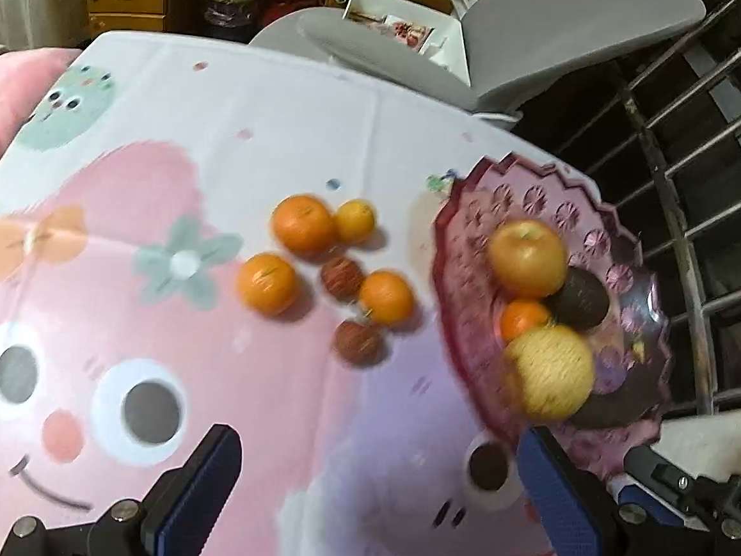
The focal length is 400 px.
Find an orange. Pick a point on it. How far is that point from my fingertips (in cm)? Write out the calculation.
Where the fingertips would meet: pixel (374, 429), depth: about 13.1 cm
Orange: pixel (300, 222), depth: about 25.4 cm
Forward = object depth - fingertip depth = 25.4 - 13.1 = 12.3 cm
Right of the fingertips: about -5.0 cm
Down from the fingertips: about -10.4 cm
Distance = sqrt(forward^2 + right^2 + down^2) = sqrt(12.3^2 + (-5.0)^2 + (-10.4)^2) = 16.9 cm
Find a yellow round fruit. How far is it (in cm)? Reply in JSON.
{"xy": [553, 361], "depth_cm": 22.9}
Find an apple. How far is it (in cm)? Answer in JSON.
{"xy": [528, 257], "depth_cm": 26.9}
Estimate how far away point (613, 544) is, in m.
0.063
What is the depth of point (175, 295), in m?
0.244
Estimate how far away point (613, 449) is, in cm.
26.6
